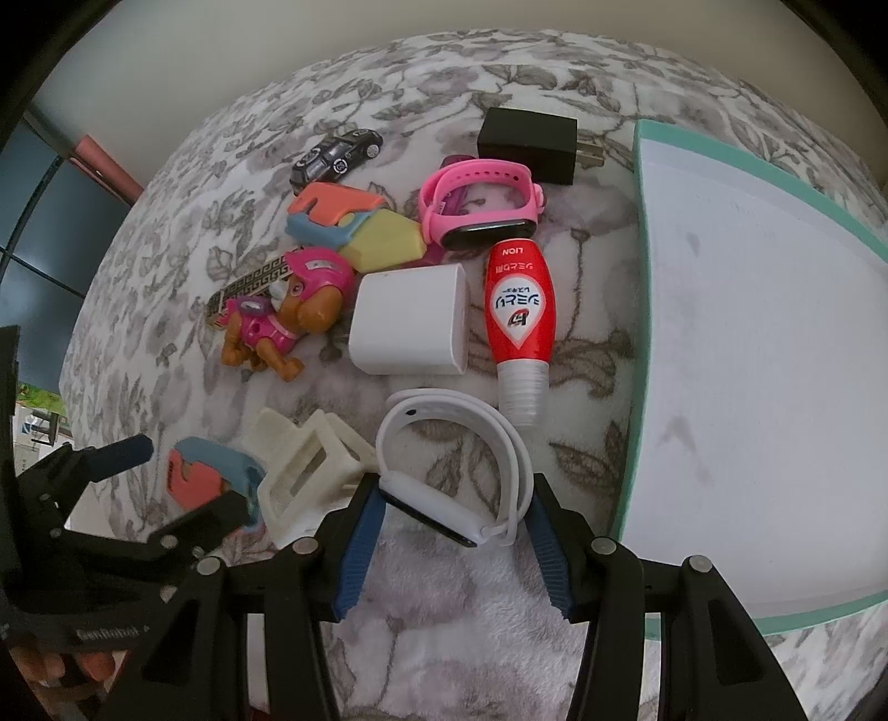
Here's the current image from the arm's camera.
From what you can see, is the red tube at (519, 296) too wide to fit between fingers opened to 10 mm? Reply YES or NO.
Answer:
YES
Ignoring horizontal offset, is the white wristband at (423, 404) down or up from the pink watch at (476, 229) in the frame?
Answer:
down
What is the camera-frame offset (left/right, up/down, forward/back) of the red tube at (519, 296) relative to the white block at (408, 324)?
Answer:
right 41 mm, up 11 mm, back 0 mm
